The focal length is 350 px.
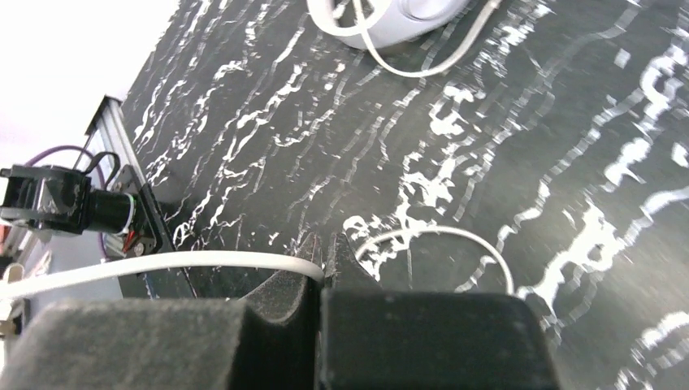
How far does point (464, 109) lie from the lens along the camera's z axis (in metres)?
0.270

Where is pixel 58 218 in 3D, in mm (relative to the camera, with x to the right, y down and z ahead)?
(-353, 24, 428)

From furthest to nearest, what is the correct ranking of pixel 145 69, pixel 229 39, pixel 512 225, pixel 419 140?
pixel 145 69
pixel 229 39
pixel 419 140
pixel 512 225

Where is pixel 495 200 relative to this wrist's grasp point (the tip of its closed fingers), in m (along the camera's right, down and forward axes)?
(0.112, -0.016, 0.094)

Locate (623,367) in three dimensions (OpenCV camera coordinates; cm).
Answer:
(15.0, 9.1, 18.8)

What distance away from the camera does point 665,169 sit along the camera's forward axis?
19.5cm

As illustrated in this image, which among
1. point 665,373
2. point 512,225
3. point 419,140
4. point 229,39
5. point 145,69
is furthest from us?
point 145,69

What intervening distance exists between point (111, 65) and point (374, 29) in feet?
2.054

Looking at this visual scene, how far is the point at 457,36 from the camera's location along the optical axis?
11.27 inches

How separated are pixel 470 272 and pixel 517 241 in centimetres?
3.7

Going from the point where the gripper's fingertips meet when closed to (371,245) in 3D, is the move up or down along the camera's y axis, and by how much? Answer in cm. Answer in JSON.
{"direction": "down", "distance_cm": 2.1}

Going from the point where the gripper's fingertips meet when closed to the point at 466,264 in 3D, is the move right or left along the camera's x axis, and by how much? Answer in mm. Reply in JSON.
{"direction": "right", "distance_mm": 93}

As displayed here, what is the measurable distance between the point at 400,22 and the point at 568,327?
24.6 cm

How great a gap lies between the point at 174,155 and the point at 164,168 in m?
0.028

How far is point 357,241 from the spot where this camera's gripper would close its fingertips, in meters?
0.153

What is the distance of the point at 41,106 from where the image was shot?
0.654 m

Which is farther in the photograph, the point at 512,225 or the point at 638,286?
the point at 512,225

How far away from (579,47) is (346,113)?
0.189m

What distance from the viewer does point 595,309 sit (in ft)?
0.654

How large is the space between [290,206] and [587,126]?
0.829 ft

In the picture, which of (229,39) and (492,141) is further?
(229,39)

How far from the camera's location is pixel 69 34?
0.608 metres

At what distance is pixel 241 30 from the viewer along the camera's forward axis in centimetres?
47.7

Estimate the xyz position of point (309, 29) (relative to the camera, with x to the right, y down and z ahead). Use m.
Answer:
(-0.040, -0.191, 0.395)

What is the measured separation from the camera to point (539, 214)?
0.741 feet

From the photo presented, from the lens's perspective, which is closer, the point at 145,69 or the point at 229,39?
the point at 229,39

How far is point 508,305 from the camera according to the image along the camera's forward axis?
33mm
